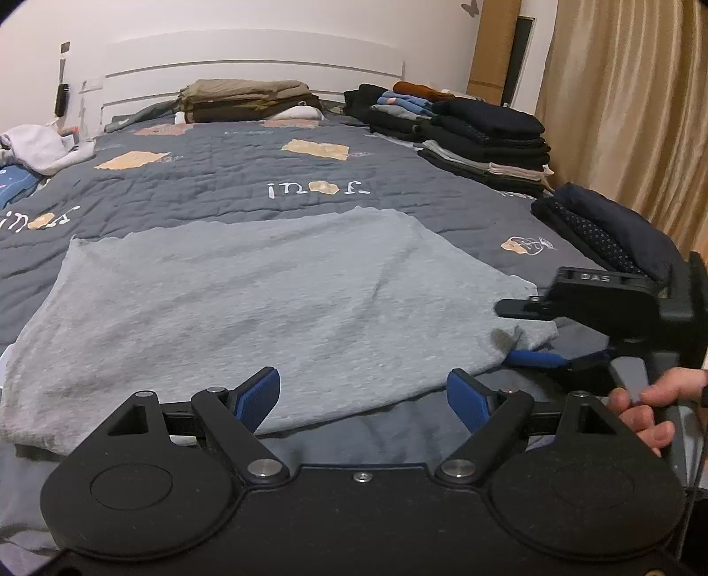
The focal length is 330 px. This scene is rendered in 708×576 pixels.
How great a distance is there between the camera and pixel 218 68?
4.349 feet

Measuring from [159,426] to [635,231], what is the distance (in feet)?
2.475

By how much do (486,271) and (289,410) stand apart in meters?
0.273

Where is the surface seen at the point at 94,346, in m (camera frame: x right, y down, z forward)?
(-0.209, 0.042, 0.192)

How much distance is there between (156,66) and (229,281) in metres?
1.747

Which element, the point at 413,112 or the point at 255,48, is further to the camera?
the point at 255,48

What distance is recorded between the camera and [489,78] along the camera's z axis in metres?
1.731

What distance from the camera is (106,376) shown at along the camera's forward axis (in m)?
0.183

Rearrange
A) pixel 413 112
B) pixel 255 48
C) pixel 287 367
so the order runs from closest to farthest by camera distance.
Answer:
pixel 287 367
pixel 413 112
pixel 255 48

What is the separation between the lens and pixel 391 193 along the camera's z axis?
0.646 m

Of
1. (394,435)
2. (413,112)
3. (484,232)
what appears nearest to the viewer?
(394,435)

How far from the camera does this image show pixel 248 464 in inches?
2.43

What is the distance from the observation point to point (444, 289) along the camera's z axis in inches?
12.93

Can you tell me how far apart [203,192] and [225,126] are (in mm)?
824

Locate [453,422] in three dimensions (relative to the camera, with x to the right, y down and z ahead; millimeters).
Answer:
(66, 94, 221)

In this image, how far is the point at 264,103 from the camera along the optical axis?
130.5 cm

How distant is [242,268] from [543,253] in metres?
0.480

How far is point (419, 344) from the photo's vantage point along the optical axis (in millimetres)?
277

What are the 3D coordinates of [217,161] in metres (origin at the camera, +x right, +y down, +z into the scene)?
(-0.357, -0.319, 0.712)

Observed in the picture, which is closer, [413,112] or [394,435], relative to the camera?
[394,435]

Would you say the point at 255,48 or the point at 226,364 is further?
the point at 255,48

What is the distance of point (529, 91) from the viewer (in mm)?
1589

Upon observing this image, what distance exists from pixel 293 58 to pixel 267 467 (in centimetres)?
196.1
